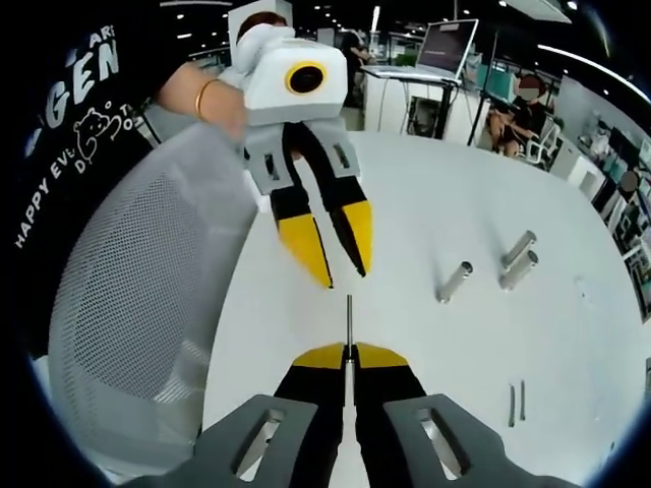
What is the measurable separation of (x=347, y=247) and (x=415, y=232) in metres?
0.17

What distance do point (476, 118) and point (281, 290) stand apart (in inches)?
76.21

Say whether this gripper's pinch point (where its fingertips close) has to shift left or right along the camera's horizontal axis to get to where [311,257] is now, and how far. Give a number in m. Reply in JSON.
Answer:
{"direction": "left", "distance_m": 0.019}

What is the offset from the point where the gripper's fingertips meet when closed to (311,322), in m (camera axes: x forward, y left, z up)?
(0.081, 0.031, -0.013)

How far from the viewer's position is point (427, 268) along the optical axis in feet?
0.80

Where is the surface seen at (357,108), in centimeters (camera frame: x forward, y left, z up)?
(288.8, -29.9, 221.8)

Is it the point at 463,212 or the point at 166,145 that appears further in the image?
the point at 463,212

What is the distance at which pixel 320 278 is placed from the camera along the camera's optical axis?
125mm

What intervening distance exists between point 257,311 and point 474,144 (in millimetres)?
2311

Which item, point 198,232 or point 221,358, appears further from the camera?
point 198,232

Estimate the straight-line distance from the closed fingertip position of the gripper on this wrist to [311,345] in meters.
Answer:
0.08

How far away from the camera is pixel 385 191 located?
13.18 inches

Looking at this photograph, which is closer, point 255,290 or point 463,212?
point 255,290

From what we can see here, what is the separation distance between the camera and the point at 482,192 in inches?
13.61

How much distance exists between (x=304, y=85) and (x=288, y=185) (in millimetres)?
70

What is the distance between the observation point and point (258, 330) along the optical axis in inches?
7.83

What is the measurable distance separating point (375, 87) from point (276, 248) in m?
1.90

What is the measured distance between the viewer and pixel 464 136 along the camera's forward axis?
5.266 ft

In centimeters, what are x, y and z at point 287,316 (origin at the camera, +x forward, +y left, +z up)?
(21.0, 5.3, -7.0)

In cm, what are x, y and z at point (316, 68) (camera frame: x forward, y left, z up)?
(10.0, 1.4, 11.3)

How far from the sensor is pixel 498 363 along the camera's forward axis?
16.3cm

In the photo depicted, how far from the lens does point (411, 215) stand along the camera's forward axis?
0.30 meters

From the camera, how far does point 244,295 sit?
0.22m

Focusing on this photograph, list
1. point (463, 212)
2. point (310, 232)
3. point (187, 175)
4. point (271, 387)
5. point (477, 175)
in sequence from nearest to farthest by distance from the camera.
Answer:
point (310, 232)
point (271, 387)
point (187, 175)
point (463, 212)
point (477, 175)

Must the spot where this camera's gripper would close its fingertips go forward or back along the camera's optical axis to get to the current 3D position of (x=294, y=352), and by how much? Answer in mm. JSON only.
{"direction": "forward", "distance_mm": 61}

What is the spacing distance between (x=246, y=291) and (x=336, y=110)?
0.20m

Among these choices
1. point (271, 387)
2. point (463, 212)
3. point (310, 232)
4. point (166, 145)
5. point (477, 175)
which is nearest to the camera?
point (310, 232)
